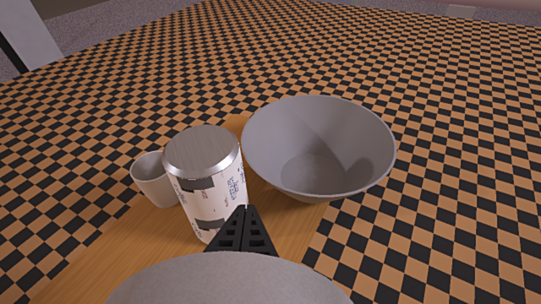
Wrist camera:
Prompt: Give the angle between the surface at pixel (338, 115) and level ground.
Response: 60°

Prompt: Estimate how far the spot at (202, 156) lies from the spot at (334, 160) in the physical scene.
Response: 21.1cm

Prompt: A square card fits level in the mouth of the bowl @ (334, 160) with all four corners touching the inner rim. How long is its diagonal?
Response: 16.8cm

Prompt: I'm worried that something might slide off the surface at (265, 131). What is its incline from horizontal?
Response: 60°

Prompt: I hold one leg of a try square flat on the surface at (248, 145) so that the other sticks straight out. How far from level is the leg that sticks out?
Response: 28°

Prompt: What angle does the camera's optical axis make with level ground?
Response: 44°

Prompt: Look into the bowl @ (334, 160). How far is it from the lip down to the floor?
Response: 7.1cm

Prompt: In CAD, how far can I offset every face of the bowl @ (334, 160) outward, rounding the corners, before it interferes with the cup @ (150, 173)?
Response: 8.0cm

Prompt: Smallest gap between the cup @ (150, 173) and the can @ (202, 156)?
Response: 2.8cm

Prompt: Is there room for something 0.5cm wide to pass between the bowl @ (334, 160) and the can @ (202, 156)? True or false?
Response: True

